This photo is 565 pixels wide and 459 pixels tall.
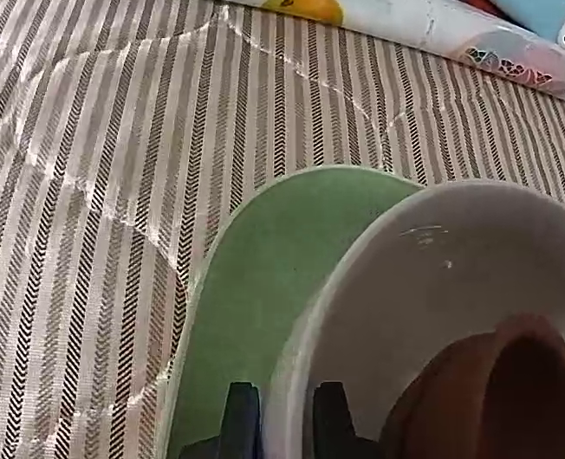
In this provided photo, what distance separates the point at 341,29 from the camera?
0.834 feet

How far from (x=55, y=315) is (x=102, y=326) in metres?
0.015

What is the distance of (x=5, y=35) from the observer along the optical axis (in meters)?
0.196

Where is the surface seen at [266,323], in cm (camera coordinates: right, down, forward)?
(-0.4, 2.3, 12.7)

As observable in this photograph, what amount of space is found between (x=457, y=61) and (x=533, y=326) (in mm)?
196

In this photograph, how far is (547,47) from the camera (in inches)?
10.52

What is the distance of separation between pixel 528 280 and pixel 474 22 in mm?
174

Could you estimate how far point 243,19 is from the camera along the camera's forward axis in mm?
238

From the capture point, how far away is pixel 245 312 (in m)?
0.126

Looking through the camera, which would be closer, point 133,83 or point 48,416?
point 48,416

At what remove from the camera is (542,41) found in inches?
10.58

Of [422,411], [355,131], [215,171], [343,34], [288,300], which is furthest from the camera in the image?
[343,34]

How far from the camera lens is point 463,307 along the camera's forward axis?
5.38 inches

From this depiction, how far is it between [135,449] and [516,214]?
12.2 centimetres

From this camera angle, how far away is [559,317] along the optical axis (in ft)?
0.455

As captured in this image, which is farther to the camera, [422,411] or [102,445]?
[102,445]

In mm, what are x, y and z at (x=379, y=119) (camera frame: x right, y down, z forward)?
(43, -49, 232)

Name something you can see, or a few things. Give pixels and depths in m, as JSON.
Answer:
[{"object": "small brown bowl", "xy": [504, 423], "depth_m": 0.122}, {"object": "green plate", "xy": [252, 286], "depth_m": 0.130}, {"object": "white bowl", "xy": [486, 261], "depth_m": 0.133}]
